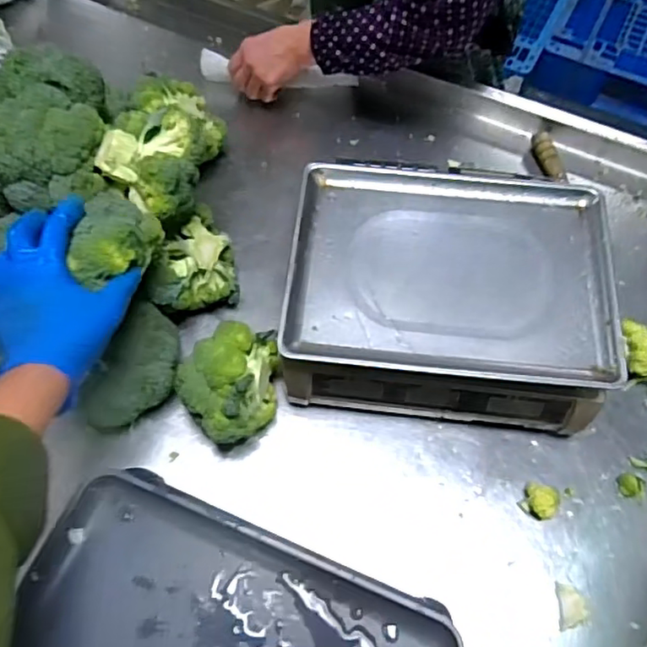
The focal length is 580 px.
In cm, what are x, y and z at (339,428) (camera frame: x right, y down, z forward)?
(1.8, 12.1, 66.6)

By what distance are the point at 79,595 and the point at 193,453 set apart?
0.200 meters

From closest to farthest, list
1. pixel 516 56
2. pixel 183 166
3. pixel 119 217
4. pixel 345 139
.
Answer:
pixel 119 217, pixel 183 166, pixel 345 139, pixel 516 56

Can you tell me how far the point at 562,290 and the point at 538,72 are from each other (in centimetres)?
160.3

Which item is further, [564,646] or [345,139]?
[345,139]

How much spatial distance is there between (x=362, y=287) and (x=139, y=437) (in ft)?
0.975

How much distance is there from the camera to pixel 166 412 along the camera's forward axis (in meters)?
0.663

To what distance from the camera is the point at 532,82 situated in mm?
1977

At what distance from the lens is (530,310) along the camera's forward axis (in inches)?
23.82

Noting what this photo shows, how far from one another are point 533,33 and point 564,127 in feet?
4.271

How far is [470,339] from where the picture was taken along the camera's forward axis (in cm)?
58.5

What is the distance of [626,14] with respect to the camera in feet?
6.520

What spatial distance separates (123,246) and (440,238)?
329mm

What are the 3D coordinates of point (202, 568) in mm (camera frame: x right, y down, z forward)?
(-100, 203, 480)

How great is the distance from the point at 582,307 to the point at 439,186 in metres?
0.206

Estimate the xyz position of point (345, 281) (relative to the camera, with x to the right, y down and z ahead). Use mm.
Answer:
(23, -45, 618)

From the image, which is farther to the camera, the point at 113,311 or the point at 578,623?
the point at 578,623

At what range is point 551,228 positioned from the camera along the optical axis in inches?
25.48

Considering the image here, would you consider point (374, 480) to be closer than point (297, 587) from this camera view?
No

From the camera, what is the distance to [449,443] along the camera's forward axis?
2.131ft

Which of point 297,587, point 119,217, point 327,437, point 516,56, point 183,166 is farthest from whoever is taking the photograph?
point 516,56

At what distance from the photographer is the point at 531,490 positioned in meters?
0.616

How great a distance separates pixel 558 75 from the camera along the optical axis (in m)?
1.914
